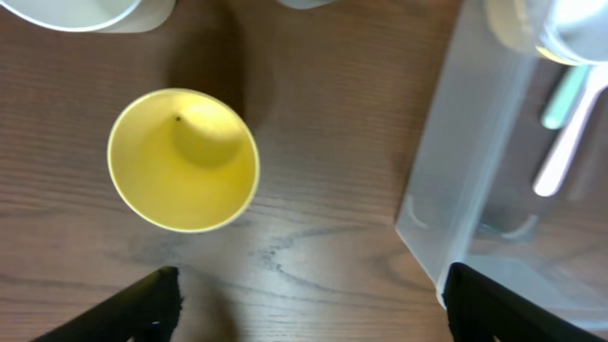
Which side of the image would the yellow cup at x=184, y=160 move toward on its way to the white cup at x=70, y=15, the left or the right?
left
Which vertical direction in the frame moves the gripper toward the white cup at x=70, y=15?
up
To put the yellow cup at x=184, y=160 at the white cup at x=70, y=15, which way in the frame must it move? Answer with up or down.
up
